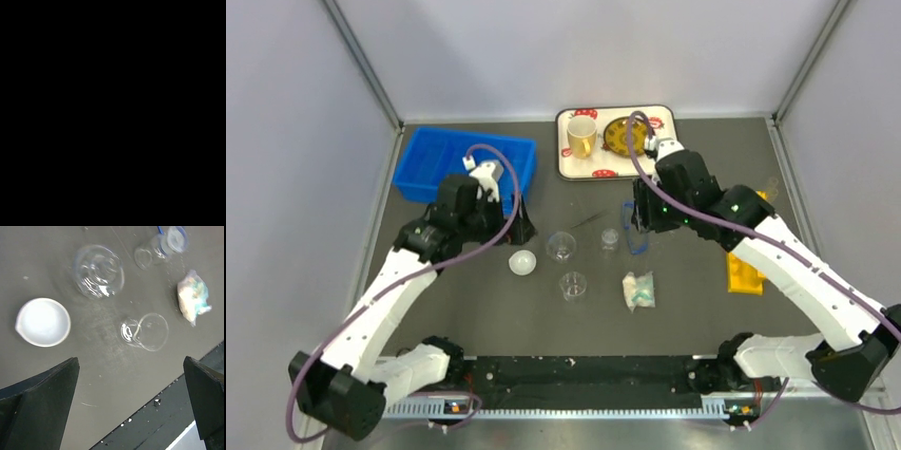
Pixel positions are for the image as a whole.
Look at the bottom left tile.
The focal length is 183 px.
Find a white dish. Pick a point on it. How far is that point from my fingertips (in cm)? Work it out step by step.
Where the fingertips would meet: at (130, 361), depth ≈ 14.9 cm
White dish: at (43, 321), depth ≈ 24.7 cm
Forward = object depth - fingertip depth = 24.7 - 14.9 = 9.8 cm
Right of the fingertips ≈ -11.8 cm
Down from the fingertips ≈ -4.1 cm
Total distance = √(forward² + right² + down²) = √(9.8² + (-11.8)² + (-4.1)²) = 15.9 cm
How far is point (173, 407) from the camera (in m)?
0.390
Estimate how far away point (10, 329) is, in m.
0.244
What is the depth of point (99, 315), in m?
0.305
